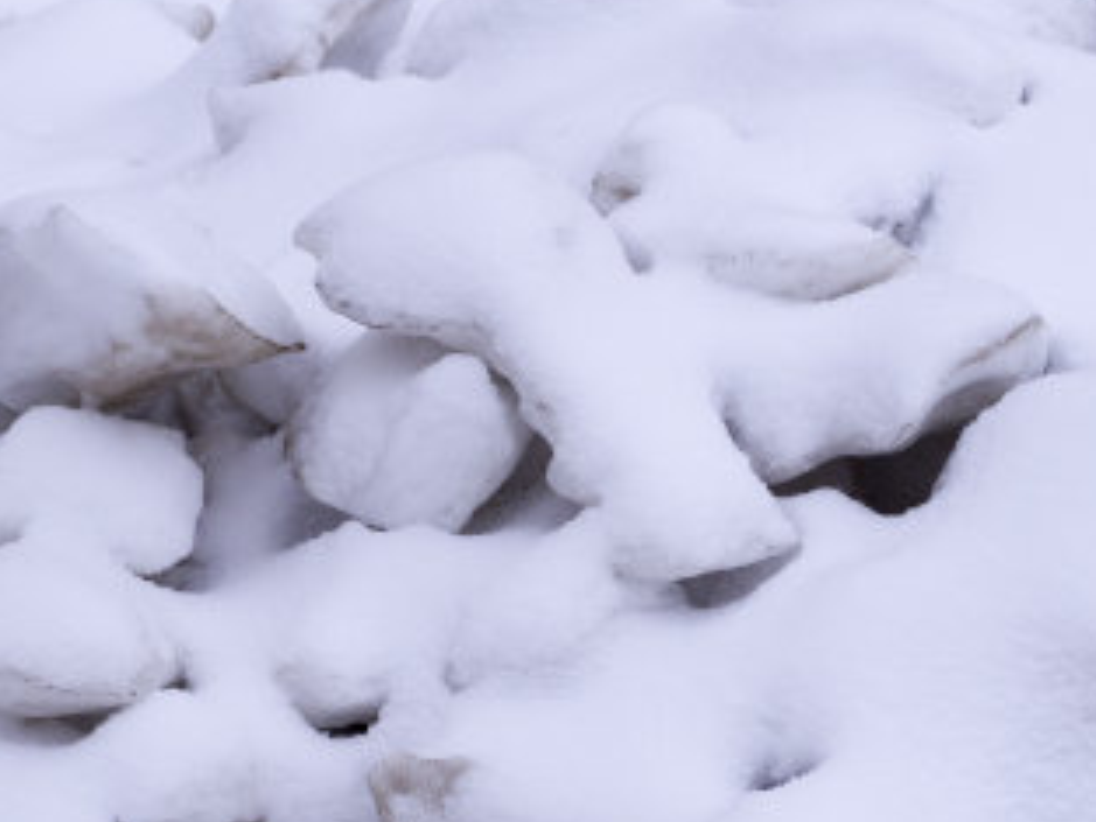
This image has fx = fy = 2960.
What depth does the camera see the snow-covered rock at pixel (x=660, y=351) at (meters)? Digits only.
2.81
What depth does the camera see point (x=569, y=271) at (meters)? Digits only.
2.84
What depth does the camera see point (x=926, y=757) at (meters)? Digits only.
2.53
